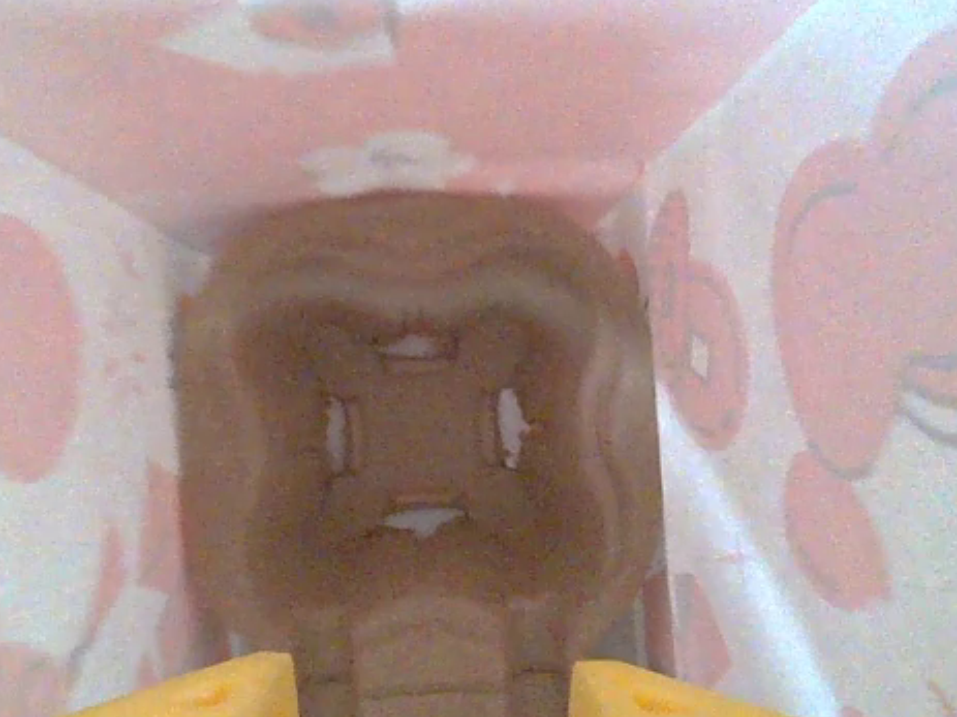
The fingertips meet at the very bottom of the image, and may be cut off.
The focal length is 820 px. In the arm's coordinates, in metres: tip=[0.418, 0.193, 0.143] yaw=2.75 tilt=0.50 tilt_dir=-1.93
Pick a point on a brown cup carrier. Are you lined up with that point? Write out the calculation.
Brown cup carrier: pixel (420, 480)
Going straight down, the gripper lands at: (444, 562)
Gap right in the picture ≈ -0.007 m
Gap up in the picture ≈ 0.019 m
Picture right, in the arm's axes = (cos(yaw), sin(yaw)) = (cos(2.75), sin(2.75)) = (-0.924, 0.382)
Picture up, in the arm's axes = (-sin(yaw), cos(yaw)) = (-0.382, -0.924)
Move = gap right × picture right + gap up × picture up = -0.007 × (-0.924, 0.382) + 0.019 × (-0.382, -0.924) = (-0.001, -0.020) m
Goal = tip + move = (0.418, 0.193) + (-0.001, -0.020) = (0.417, 0.173) m
Distance to move = √((-0.001)² + (-0.020)²) = 0.02002 m
Lined up (within 0.02 m)? 0.02002 ≥ 0.02, so no
